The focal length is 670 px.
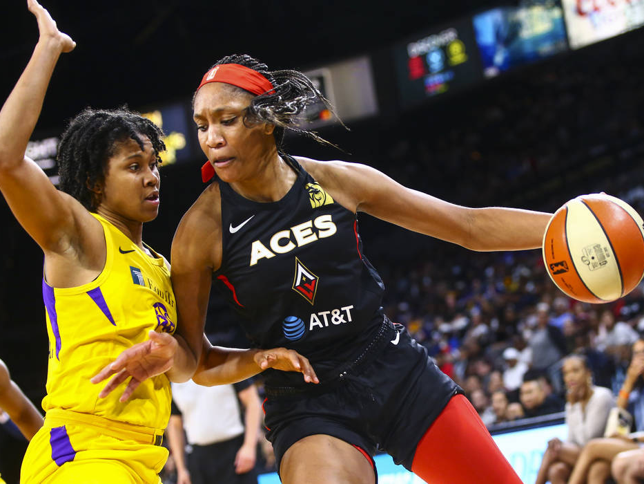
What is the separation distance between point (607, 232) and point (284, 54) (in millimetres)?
14652

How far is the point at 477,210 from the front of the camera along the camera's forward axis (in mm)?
2800

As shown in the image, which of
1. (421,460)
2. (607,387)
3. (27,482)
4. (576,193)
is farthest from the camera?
(576,193)

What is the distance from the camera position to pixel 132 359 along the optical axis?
2.08 meters

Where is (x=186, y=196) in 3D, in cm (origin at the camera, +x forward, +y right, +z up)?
(1759, -353, 120)

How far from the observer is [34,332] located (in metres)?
15.2

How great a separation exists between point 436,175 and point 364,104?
2.94 metres

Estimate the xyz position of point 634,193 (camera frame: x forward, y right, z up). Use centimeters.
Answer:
(1203, 558, 86)

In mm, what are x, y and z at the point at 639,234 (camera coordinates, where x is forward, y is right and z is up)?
(2406, 1133, 28)

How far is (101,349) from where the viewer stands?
218 cm

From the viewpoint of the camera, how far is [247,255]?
2.45 meters

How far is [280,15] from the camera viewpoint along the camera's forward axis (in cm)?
1566

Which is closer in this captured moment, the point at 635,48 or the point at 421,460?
the point at 421,460

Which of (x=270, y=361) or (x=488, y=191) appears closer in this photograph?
(x=270, y=361)

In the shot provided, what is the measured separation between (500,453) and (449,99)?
13876 mm

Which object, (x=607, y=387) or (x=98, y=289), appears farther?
(x=607, y=387)

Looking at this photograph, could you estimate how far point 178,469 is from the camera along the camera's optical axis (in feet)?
17.2

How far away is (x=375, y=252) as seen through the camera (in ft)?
54.4

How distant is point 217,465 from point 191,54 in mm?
13126

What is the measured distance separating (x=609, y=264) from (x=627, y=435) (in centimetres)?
306

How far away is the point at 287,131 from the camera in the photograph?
3.08 metres

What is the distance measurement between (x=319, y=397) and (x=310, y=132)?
107cm

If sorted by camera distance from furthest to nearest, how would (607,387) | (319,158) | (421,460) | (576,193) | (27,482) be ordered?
(319,158), (576,193), (607,387), (421,460), (27,482)
